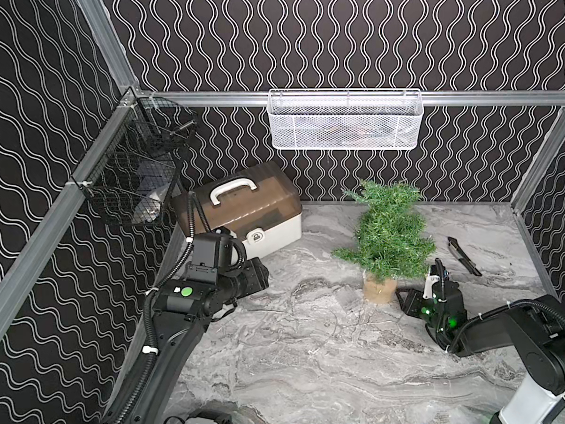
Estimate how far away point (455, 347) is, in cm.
73.2
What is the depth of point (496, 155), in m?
1.118
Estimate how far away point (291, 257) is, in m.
1.088
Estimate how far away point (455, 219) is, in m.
1.185
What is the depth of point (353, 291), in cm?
100.4
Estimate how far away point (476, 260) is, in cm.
108.2
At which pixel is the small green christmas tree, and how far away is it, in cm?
(392, 243), 76.1 cm
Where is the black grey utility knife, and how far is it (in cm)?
(455, 249), 108.7 cm
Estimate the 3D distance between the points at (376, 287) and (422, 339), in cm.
18.0
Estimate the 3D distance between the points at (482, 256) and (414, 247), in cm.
41.2
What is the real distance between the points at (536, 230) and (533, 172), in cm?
19.6
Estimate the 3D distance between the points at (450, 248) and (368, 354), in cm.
43.0
